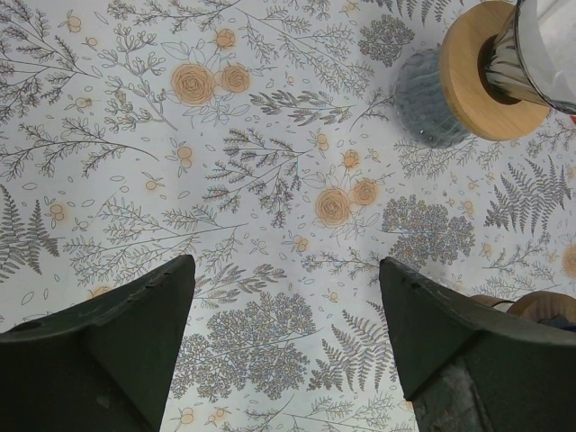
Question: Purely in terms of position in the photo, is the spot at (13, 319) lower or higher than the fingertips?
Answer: Lower.

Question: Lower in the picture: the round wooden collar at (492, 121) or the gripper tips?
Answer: The gripper tips.

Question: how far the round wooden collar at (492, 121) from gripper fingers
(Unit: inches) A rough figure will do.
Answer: Around 10 in.

